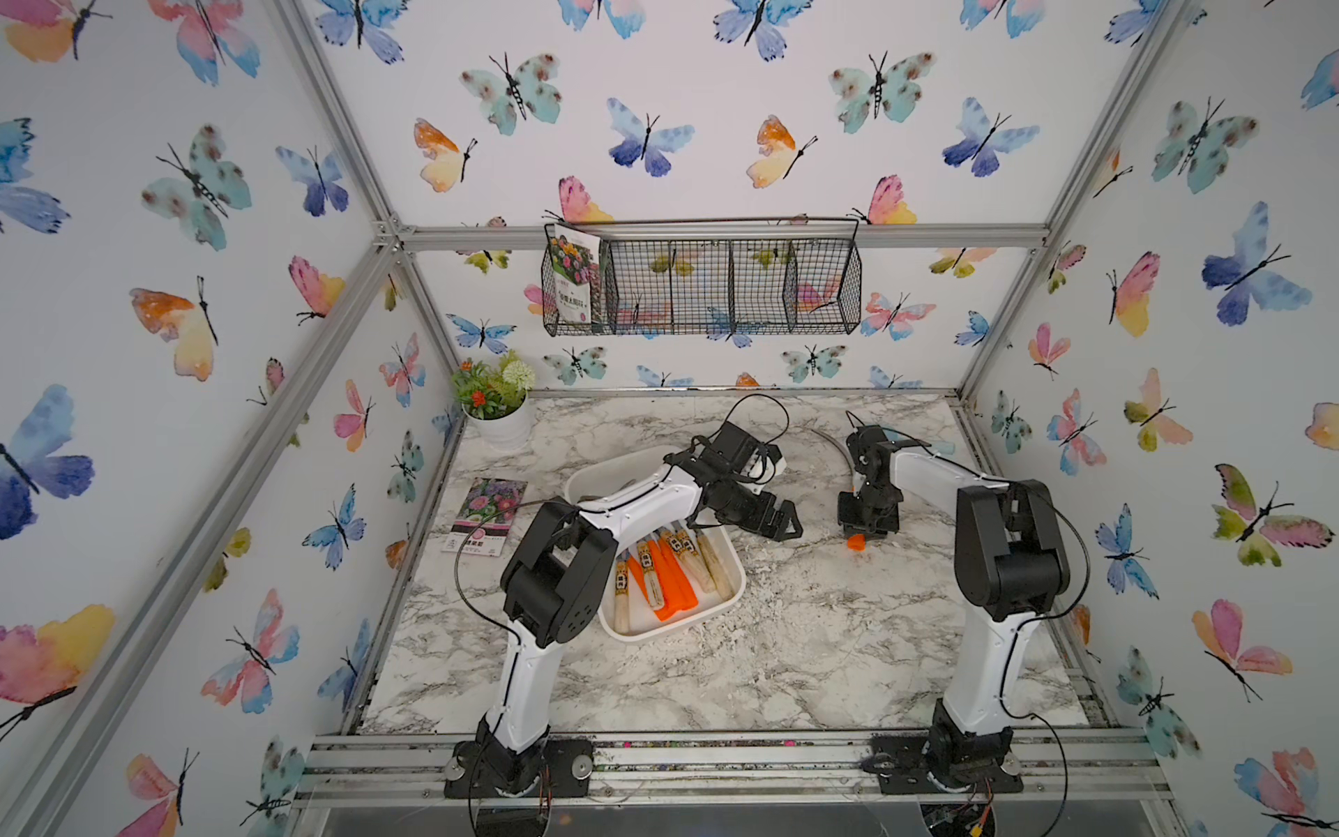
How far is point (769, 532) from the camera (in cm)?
80.9
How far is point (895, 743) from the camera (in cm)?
76.8
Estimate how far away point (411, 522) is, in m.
1.052
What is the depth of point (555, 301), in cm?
97.2
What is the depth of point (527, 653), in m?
0.564
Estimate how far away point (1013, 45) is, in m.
0.750
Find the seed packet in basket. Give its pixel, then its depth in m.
(574, 256), 0.893 m
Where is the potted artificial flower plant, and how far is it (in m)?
(493, 397), 1.020 m
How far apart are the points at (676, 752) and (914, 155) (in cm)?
102.2
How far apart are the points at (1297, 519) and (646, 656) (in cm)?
83.0
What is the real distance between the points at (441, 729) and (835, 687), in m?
0.608
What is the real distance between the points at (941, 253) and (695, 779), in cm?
100.6
